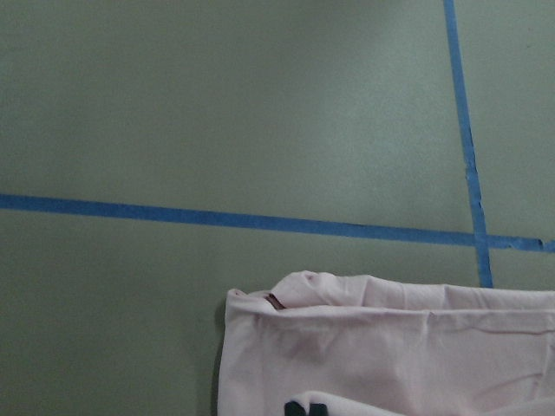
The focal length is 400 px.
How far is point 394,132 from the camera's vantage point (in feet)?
1.042

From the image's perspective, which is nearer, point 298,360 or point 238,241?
point 298,360

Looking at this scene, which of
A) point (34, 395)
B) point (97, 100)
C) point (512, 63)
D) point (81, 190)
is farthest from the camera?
point (512, 63)

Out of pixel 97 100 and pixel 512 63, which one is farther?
pixel 512 63

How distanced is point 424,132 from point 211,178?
172 millimetres

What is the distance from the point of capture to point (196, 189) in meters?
0.285

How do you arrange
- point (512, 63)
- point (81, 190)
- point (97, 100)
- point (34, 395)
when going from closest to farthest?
point (34, 395), point (81, 190), point (97, 100), point (512, 63)

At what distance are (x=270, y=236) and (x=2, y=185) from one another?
0.604 feet

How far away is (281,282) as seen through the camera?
0.868 ft

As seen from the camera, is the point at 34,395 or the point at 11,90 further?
the point at 11,90

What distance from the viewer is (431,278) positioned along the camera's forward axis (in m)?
0.283

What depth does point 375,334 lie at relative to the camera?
0.870 feet

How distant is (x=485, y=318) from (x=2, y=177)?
1.130ft

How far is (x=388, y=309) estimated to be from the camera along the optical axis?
0.271 metres

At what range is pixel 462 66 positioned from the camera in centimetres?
34.8

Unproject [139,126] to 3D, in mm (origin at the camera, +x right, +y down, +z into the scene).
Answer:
(-102, -62, 296)

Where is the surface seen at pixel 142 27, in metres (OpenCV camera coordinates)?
(-0.109, -0.147, 0.324)

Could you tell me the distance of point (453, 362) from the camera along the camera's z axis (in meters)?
0.266

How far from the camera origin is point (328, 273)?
0.895 ft

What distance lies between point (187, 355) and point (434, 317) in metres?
0.165

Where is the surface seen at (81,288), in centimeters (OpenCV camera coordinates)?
(-12.4, 4.9, 25.5)

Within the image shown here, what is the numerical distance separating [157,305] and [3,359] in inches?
3.65

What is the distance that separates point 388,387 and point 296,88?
227mm
